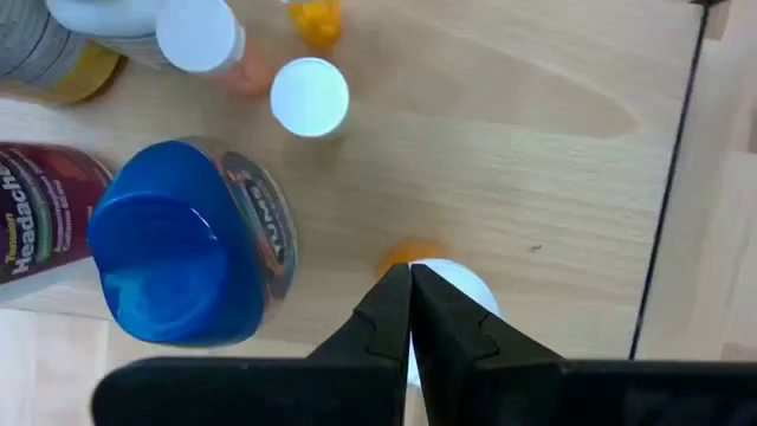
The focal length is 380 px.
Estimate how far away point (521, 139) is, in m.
0.195
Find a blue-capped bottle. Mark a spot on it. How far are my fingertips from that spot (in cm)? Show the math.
Where the fingertips would meet: at (416, 283), depth ≈ 11.0 cm
Blue-capped bottle: at (179, 253), depth ≈ 10.2 cm
Ahead = object depth − fingertip depth = 10.2 − 11.0 = -0.8 cm
Right of the fingertips ≈ -6.4 cm
Down from the fingertips ≈ -0.9 cm
Distance = √(ahead² + right² + down²) = √((-0.8)² + (-6.4)² + (-0.9)²) = 6.5 cm
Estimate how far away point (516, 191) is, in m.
0.200
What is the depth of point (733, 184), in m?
0.244
